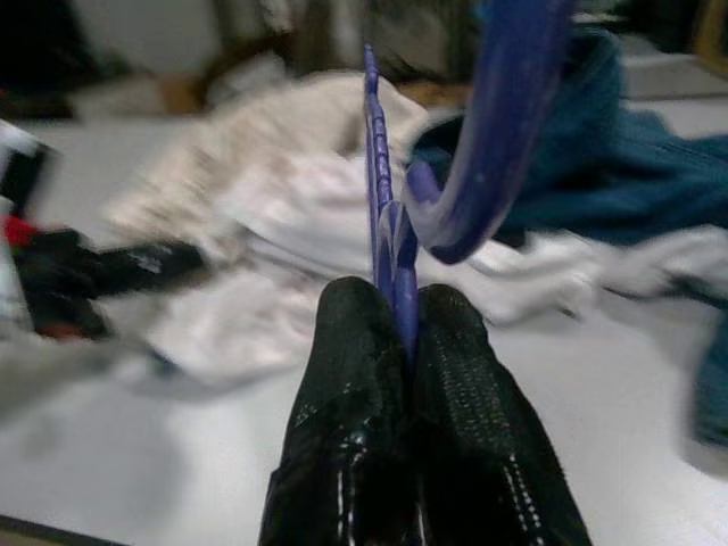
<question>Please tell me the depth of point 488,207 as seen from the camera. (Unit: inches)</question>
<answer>2.1 in</answer>
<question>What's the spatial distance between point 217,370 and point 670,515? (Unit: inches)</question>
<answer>8.9 in</answer>
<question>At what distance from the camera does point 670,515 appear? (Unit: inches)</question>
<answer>7.3 in</answer>
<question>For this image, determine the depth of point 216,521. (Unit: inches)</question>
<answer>8.0 in</answer>
